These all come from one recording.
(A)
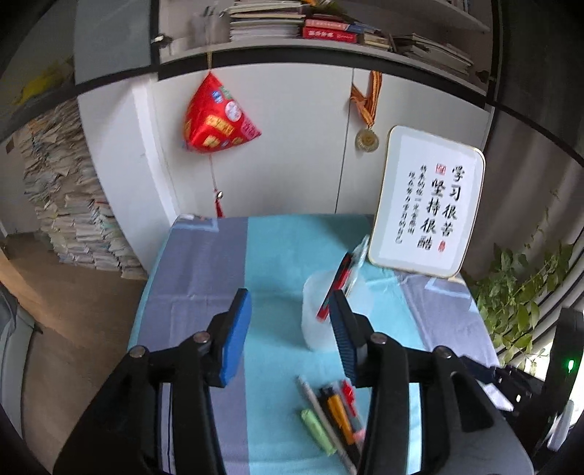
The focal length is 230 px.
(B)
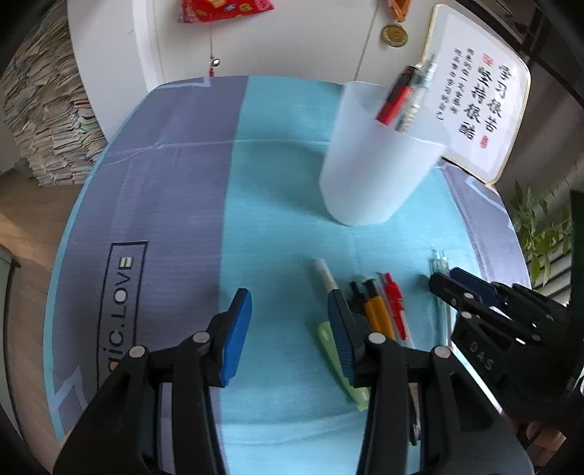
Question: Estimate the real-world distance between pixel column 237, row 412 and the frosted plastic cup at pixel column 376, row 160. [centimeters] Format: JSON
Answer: {"value_cm": 17.4}

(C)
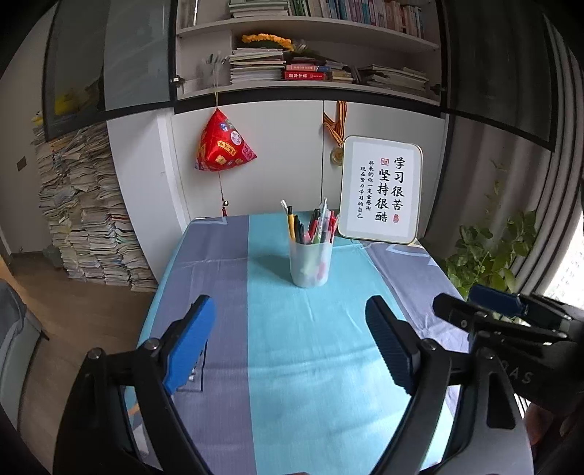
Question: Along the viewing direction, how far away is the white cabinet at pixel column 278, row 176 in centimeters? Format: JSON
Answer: {"value_cm": 76.9}

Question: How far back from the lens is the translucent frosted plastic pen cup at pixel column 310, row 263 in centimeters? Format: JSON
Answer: {"value_cm": 35.8}

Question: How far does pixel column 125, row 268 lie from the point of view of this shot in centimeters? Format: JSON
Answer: {"value_cm": 97.0}

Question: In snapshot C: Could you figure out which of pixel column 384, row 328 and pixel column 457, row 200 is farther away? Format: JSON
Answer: {"value": "pixel column 457, row 200"}

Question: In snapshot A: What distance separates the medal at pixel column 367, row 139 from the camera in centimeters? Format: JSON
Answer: {"value_cm": 54.5}

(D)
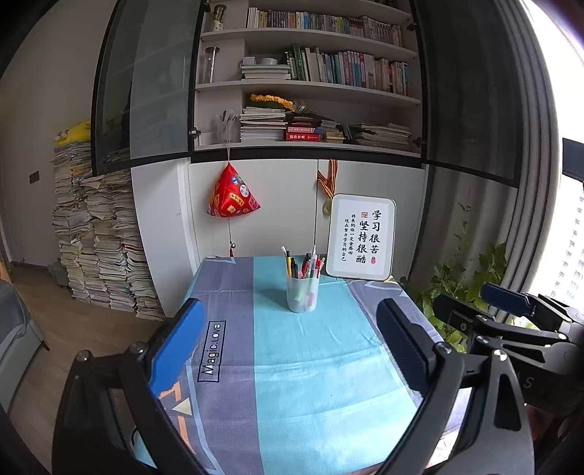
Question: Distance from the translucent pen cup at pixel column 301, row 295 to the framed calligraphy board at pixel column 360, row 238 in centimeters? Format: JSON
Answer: {"value_cm": 26.1}

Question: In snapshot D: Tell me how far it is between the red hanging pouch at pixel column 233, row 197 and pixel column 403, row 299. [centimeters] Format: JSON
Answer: {"value_cm": 61.5}

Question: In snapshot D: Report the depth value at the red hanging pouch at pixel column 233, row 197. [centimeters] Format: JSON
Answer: {"value_cm": 73.7}

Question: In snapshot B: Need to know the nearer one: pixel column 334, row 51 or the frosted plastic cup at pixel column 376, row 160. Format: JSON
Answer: {"value": "frosted plastic cup at pixel column 376, row 160"}

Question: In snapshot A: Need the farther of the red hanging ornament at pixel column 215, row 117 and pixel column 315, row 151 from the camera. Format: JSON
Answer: {"value": "pixel column 315, row 151"}

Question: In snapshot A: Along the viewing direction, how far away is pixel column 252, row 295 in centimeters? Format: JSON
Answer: {"value_cm": 32.7}

